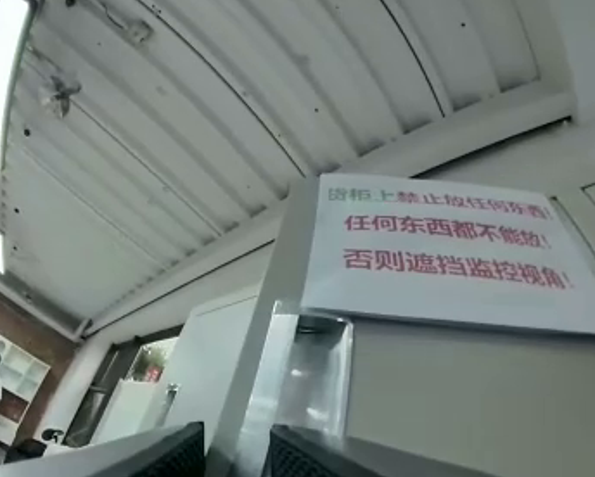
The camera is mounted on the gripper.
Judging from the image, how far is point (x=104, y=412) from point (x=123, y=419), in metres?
0.554 m
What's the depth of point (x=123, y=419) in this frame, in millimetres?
1677 mm
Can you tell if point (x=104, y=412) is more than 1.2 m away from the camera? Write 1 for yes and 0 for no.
1
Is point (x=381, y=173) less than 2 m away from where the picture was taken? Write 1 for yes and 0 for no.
1
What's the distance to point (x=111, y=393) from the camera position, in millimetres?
2116 mm
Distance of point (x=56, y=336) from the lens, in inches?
119.6 in
